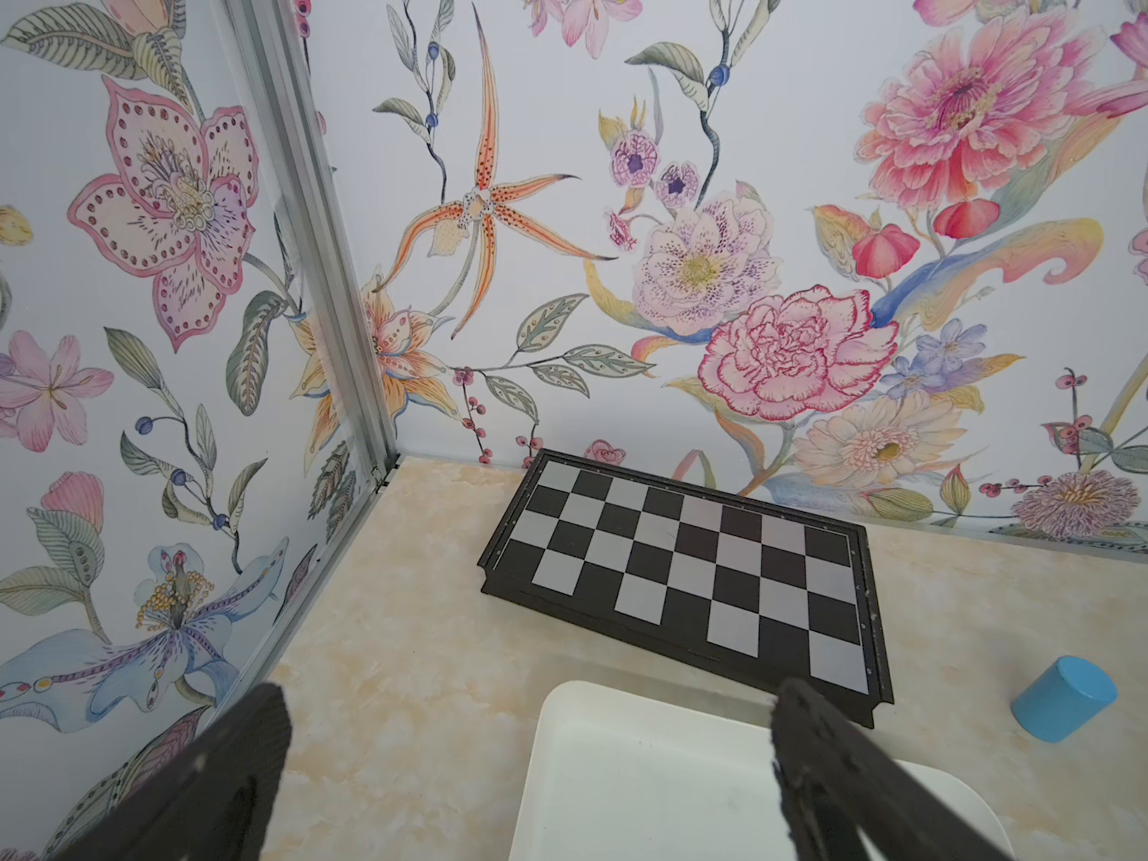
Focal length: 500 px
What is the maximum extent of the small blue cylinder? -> 0.061 m.
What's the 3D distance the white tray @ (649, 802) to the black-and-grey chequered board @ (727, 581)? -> 0.164 m.
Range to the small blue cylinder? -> 0.319 m.
